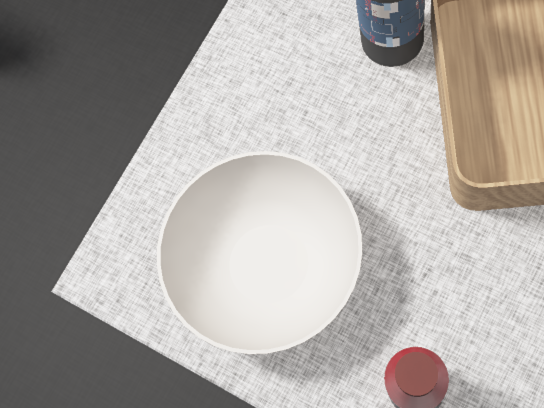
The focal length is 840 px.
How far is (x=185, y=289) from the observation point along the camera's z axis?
0.721 metres

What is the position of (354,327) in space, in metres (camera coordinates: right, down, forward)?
(0.071, 0.107, 0.720)

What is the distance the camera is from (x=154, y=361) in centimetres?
145.7

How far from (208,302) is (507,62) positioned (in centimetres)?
35.0

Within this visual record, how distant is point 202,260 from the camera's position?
0.745m

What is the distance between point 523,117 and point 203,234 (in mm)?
307

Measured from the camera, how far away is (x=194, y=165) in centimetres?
79.0

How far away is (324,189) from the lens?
2.356 feet

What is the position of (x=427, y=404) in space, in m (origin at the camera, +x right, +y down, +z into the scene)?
(0.112, 0.145, 0.601)

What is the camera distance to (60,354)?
1489 mm

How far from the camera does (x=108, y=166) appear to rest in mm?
1583

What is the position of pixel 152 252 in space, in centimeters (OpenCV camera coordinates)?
(-11.0, 4.5, 77.1)

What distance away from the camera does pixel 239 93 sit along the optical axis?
0.804 meters

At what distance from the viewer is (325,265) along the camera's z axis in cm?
73.0
